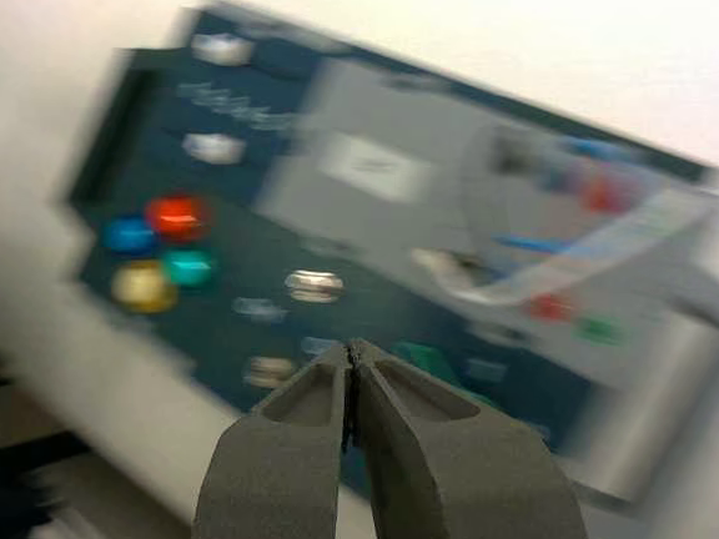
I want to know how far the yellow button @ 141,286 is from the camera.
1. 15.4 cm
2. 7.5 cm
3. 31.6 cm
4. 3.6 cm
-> 3
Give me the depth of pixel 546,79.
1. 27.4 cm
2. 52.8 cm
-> 1
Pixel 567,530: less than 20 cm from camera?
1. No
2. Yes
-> 2
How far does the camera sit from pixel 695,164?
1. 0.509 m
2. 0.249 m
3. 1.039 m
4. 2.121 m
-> 2
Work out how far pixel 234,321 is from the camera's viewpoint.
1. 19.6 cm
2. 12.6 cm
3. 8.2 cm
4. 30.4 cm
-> 4
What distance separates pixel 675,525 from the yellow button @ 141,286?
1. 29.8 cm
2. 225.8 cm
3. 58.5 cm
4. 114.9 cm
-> 1
